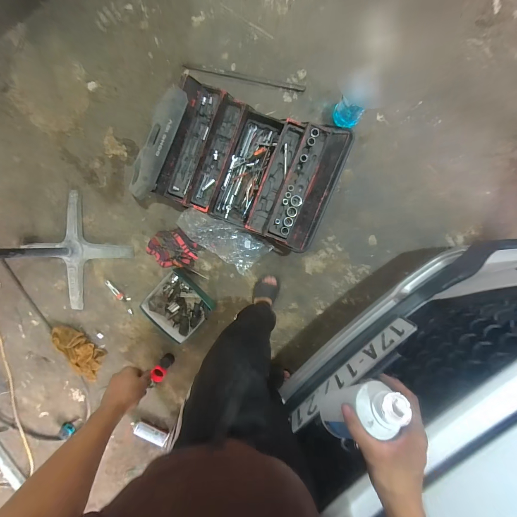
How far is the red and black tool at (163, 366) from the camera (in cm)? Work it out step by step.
Edge pixels: (170, 353), (152, 382)
Actual span across the view ≈ 17.9 cm
Span in the image = √((170 - 152)² + (382 - 353)²) = 34 px
Focal length ≈ 270 px
Depth = focal length · actual span / span in the image = 270 · 17.9 / 34 = 142.1 cm
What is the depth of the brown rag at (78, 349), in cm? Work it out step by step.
Edge pixels: (51, 328), (99, 369)
Actual span across the view ≈ 32.4 cm
Span in the image = √((99 - 51)² + (369 - 328)²) = 63 px
Depth = focal length · actual span / span in the image = 270 · 32.4 / 63 = 138.9 cm
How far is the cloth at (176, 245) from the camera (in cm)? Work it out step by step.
Edge pixels: (146, 248), (199, 248)
Actual span across the view ≈ 25.5 cm
Span in the image = 199 - 146 = 53 px
Depth = focal length · actual span / span in the image = 270 · 25.5 / 53 = 129.9 cm
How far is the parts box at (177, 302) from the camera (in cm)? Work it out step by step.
Edge pixels: (156, 286), (200, 325)
Actual span across the view ≈ 28.3 cm
Span in the image = √((200 - 156)² + (325 - 286)²) = 59 px
Depth = focal length · actual span / span in the image = 270 · 28.3 / 59 = 129.5 cm
